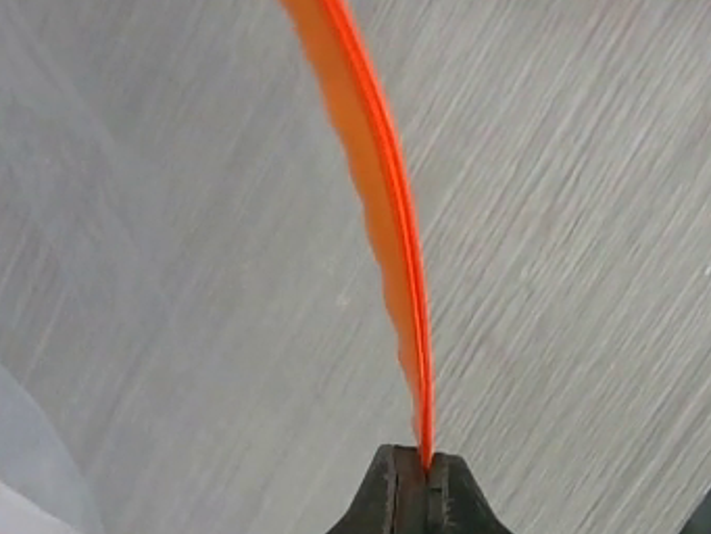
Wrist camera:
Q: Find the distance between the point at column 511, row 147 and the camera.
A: 30.3 cm
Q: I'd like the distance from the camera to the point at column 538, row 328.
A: 31.3 cm
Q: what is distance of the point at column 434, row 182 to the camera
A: 30.5 cm
